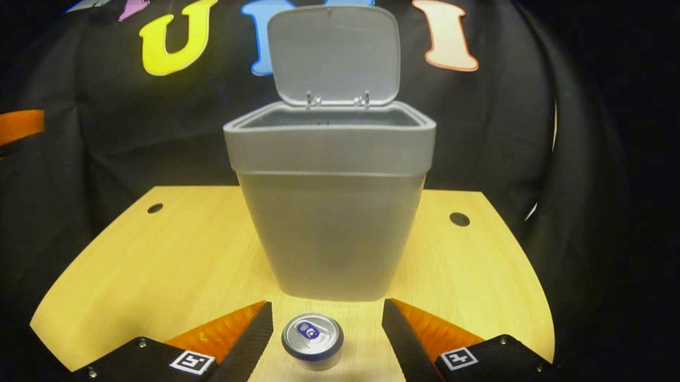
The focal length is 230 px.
Estimate depth: the spot at (322, 146). Give it in millimetres. 181
camera to the spot at (383, 220) longer than camera to the spot at (497, 167)? Return a boolean. false
What depth does the camera see the spot at (218, 352) at? Give it in millimetres. 66
Quick one: the spot at (436, 256) nearer the lens than the spot at (362, 94)? Return a boolean. false
Say the depth of the spot at (401, 275). Give it in millimetres. 366
Tell me the distance between the spot at (401, 275) and the spot at (218, 352). Give it in millimetres. 353
